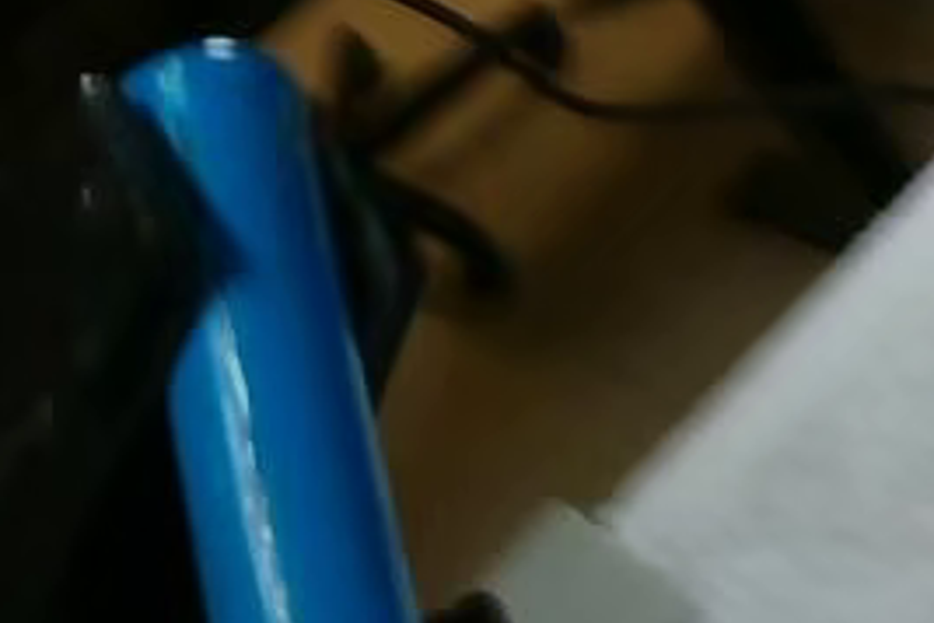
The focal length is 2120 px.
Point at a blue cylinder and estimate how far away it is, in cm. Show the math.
Pixel: (302, 572)
Edge pixels: (169, 411), (361, 372)
Size in the image = √((361 - 169)² + (411 - 372)²) = 196 px
Real size ≈ 1.7 cm
Depth = focal length × real size / size in the image = 2120 × 1.7 / 196 = 18.4 cm
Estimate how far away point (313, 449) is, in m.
0.181
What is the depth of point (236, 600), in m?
0.179
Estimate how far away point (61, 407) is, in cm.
18.6
